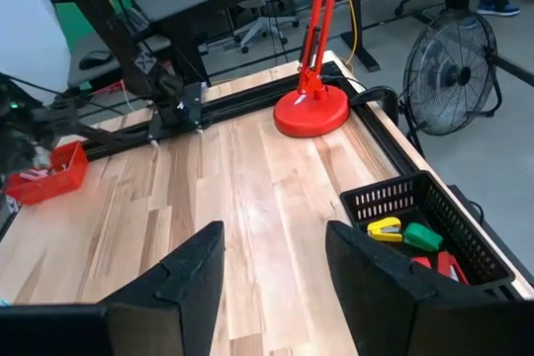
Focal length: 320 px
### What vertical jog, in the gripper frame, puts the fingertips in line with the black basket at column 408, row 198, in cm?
down by 11.3

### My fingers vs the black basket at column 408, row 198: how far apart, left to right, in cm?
right by 19.3

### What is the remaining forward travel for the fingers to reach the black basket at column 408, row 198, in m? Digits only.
0.278

